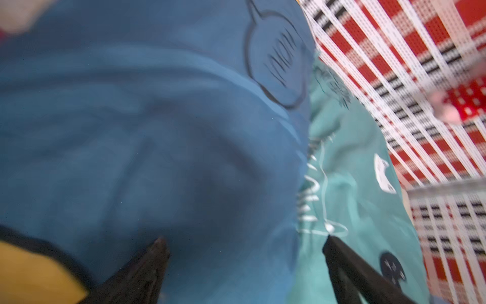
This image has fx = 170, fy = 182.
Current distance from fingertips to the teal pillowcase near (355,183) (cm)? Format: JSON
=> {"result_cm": 27.6}
